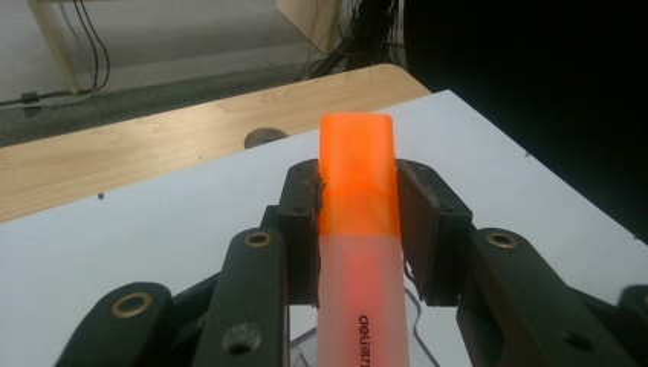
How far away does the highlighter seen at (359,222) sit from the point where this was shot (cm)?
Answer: 8.7 cm.
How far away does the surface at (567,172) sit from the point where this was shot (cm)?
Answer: 84.5 cm.
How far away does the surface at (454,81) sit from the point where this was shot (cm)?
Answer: 111.5 cm.
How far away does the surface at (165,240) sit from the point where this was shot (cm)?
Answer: 23.4 cm.
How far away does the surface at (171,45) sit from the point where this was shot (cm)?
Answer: 161.6 cm.
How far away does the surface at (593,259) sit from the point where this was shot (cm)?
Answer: 29.0 cm.
